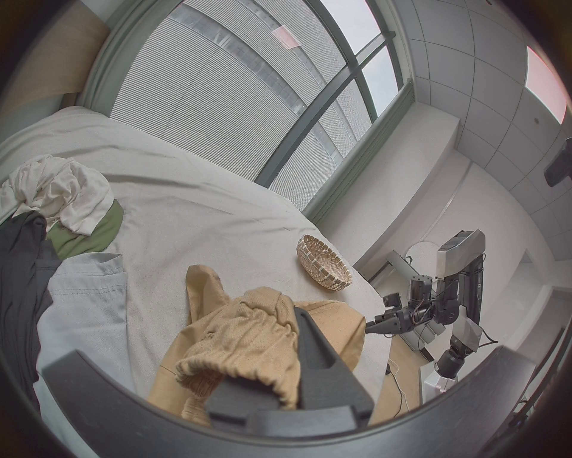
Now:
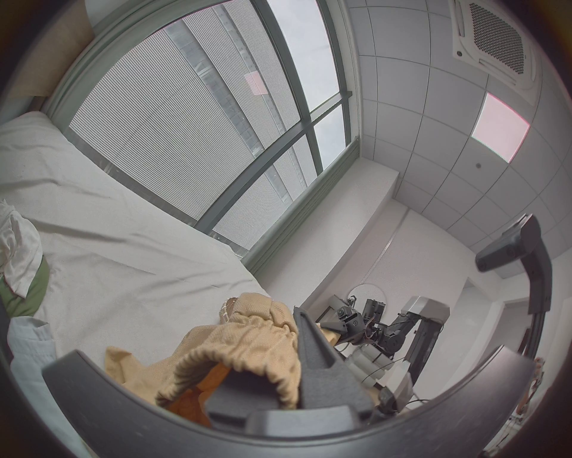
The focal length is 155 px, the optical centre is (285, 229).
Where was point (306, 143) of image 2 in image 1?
[355, 88]
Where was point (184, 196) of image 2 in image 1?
[242, 153]
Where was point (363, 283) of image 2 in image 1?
[423, 240]
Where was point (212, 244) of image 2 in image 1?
[274, 196]
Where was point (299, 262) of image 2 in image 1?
[358, 215]
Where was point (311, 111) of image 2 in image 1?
[356, 54]
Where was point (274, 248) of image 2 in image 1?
[332, 201]
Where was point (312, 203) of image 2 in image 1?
[369, 153]
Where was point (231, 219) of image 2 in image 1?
[289, 172]
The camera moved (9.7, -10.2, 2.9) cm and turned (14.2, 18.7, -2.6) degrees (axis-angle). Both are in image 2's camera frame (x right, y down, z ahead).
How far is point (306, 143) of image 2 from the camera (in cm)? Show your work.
Match in image 1: (355, 88)
Lens distortion: too large to triangulate
Depth ≈ 172.3 cm
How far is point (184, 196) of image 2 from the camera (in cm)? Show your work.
Match in image 1: (242, 153)
Lens distortion: too large to triangulate
Depth ≈ 115.3 cm
